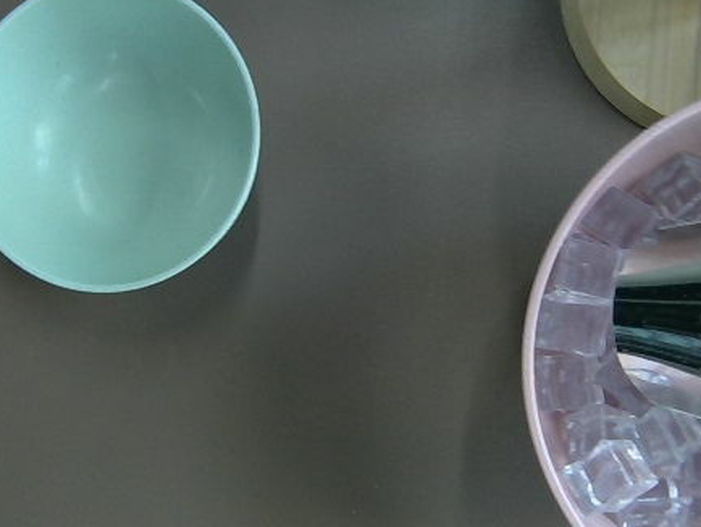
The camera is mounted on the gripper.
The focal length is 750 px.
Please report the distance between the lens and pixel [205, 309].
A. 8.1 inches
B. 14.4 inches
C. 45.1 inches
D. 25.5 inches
B
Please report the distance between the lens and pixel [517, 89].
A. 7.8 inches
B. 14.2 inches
B
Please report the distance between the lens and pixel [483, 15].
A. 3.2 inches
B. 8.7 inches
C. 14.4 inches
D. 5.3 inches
C
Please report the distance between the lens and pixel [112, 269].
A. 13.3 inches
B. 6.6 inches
A
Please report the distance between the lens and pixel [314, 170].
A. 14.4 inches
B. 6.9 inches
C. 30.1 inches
A
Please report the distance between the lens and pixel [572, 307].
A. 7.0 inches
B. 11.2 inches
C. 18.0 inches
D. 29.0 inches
B
